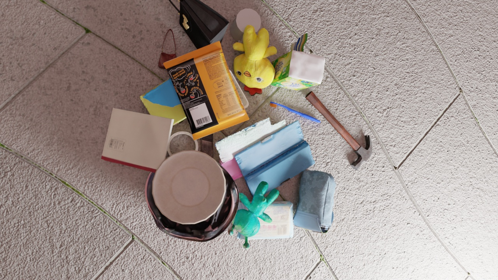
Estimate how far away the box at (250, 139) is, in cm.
106.9
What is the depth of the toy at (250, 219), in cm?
102.5
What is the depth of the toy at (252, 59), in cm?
104.9
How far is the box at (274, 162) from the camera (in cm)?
108.9
